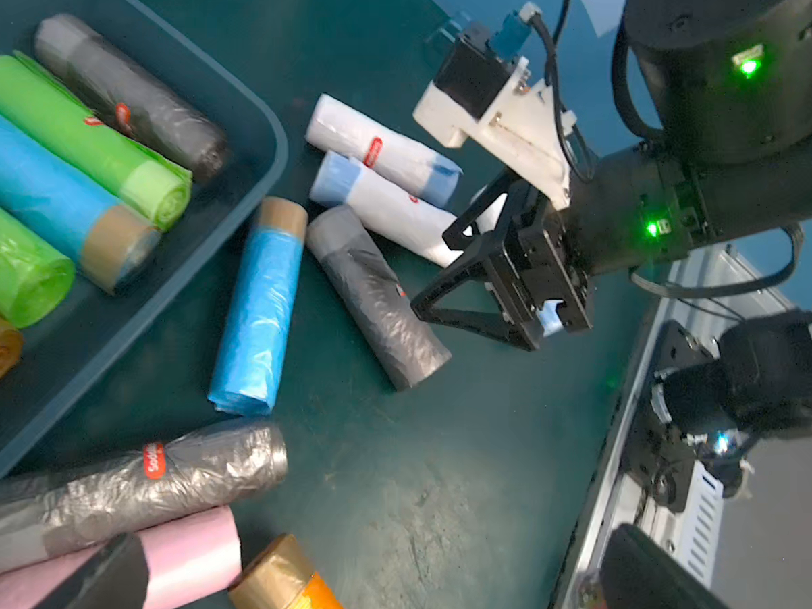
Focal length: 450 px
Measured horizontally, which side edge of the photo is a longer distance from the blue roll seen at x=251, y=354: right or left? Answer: right
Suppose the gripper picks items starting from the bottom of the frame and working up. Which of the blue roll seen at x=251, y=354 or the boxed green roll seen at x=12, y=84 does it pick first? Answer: the blue roll
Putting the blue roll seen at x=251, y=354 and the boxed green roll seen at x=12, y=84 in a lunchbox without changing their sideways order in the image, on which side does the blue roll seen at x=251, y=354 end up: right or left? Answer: right
